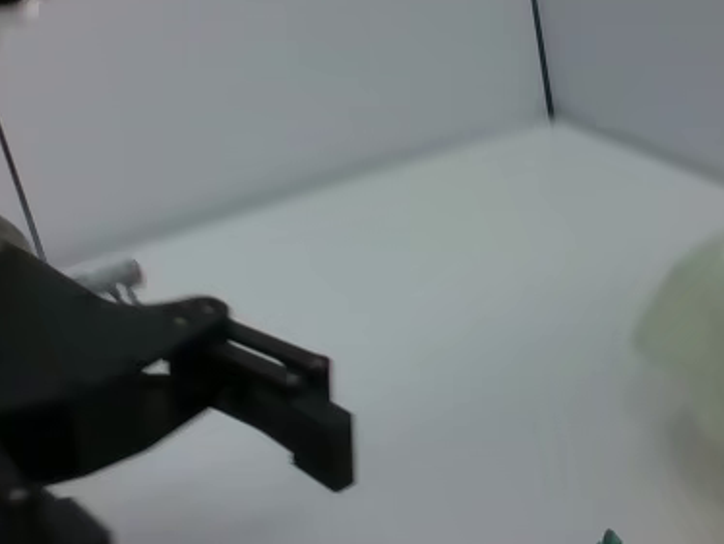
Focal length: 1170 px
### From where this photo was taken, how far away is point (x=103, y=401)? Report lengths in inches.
12.5 in

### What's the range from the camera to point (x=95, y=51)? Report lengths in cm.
78.1 cm

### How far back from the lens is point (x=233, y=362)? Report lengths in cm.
34.0 cm

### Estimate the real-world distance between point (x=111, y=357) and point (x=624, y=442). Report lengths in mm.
249 mm

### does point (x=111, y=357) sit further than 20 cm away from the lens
yes

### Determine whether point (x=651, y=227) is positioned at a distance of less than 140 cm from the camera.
yes

